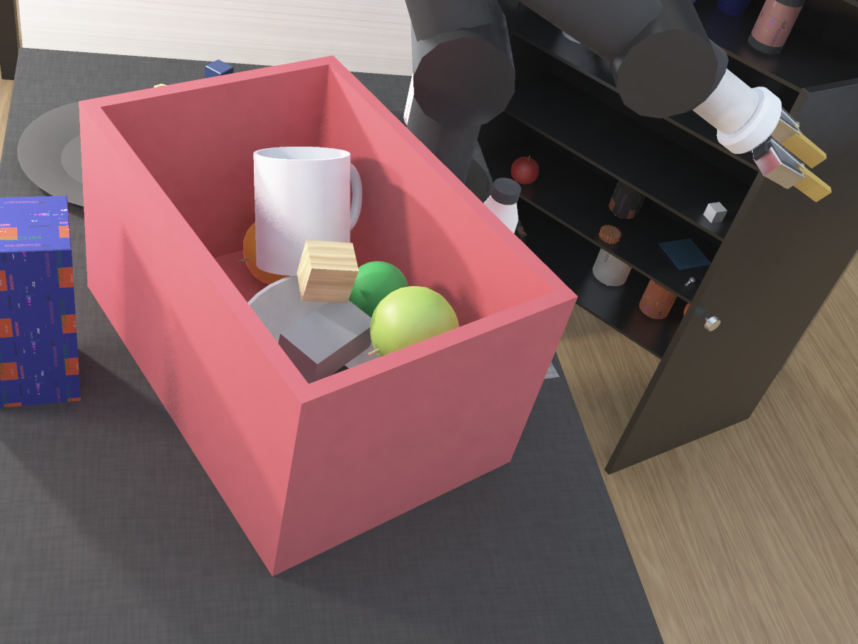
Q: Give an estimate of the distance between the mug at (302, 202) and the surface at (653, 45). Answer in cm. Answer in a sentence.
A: The mug at (302, 202) and the surface at (653, 45) sit about 43.4 centimetres from each other.
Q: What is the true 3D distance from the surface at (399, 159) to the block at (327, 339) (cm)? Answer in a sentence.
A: The estimated distance from the block at (327, 339) to the surface at (399, 159) is 20.7 centimetres.
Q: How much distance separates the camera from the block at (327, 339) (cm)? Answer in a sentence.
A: The camera is separated from the block at (327, 339) by 84.2 centimetres.
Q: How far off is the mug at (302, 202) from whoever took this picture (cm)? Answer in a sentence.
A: The estimated depth of the mug at (302, 202) from the camera is 91.0 centimetres.
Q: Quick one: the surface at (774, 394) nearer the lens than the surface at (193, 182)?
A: No.
